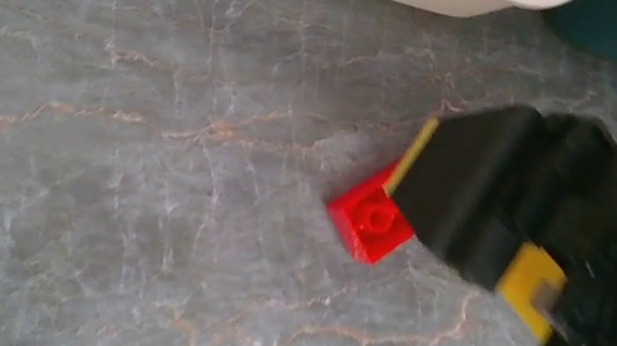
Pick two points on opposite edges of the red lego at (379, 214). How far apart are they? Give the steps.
Physical size ≈ 3.6 cm
Edges: (360, 183), (399, 246)
Apparent size = √((399 − 360)² + (246 − 183)²) = 74 px
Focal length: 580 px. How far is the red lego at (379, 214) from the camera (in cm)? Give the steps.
Distance = focal length × physical size / apparent size = 580 × 3.6 / 74 = 28.2 cm
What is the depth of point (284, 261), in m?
0.280
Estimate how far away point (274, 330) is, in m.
0.277
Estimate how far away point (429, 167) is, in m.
0.208
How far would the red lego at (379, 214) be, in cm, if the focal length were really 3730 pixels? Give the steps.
Distance = focal length × physical size / apparent size = 3730 × 3.6 / 74 = 181.5 cm
